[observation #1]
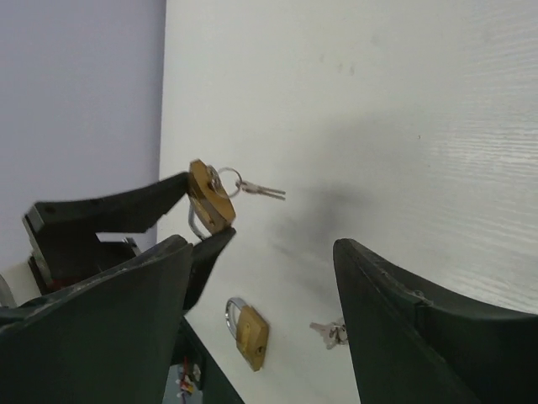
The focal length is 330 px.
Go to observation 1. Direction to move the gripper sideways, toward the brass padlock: left.
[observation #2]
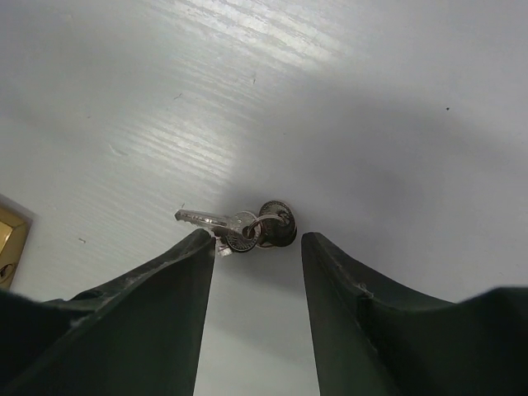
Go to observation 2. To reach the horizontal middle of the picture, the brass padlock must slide right.
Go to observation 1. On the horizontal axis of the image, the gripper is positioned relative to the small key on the left.
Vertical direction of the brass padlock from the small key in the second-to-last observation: down
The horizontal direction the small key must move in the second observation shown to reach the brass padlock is left.
